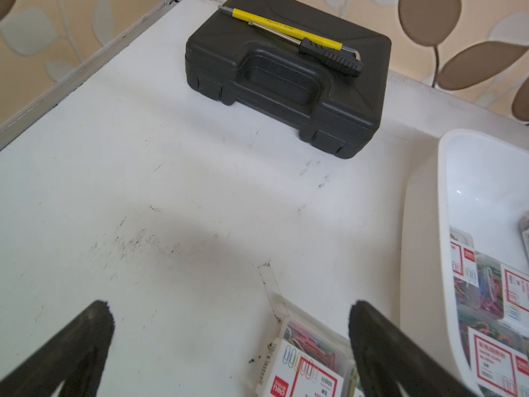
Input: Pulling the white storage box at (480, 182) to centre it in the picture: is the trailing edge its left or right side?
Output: right
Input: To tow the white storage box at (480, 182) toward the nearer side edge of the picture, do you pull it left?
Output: no
